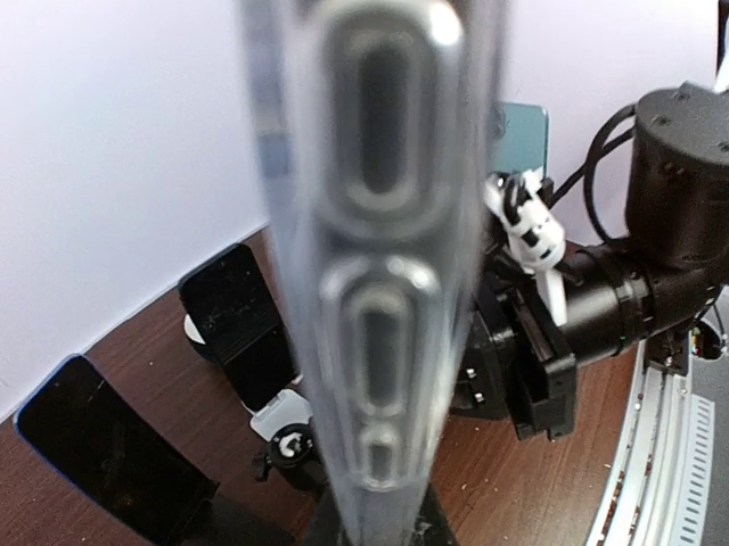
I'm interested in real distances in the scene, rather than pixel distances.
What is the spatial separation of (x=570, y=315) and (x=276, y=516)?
12.71 inches

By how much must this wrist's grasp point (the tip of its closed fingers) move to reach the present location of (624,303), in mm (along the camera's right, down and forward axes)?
(115, -44, 58)

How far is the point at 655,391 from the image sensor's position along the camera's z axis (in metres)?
0.382

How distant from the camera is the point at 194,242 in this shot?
672mm

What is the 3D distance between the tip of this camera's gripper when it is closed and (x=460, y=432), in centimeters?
32.0

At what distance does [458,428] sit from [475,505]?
9.0cm

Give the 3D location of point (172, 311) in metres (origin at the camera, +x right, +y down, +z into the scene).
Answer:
(-0.332, 0.044, 0.573)

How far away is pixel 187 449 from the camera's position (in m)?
0.376

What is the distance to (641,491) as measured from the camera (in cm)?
29.1

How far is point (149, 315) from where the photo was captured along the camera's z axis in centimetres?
56.6

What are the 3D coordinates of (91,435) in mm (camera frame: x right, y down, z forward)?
(-183, 98, 189)

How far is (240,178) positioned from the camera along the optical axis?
0.713m

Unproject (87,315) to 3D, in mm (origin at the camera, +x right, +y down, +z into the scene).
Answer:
(-487, 53, 525)

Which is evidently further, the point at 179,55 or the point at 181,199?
the point at 181,199

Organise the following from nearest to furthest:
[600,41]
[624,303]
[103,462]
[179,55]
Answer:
[624,303] → [103,462] → [600,41] → [179,55]

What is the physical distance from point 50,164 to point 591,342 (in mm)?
661

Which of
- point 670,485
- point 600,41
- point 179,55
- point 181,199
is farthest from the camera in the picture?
point 181,199

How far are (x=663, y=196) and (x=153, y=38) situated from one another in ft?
2.261

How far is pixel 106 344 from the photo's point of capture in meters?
0.515

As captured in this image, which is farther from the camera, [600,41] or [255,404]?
[600,41]

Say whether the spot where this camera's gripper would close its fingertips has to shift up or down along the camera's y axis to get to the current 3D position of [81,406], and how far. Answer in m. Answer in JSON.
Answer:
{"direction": "down", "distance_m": 0.025}

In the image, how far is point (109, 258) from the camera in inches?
21.15

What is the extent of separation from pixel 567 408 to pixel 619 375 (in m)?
0.356

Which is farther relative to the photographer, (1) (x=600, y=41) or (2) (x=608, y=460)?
(1) (x=600, y=41)

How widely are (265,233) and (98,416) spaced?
0.584m

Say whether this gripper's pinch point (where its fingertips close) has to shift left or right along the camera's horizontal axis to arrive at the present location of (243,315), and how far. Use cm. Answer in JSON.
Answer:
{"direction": "left", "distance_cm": 10.9}

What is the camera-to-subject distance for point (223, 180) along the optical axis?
68.3 centimetres
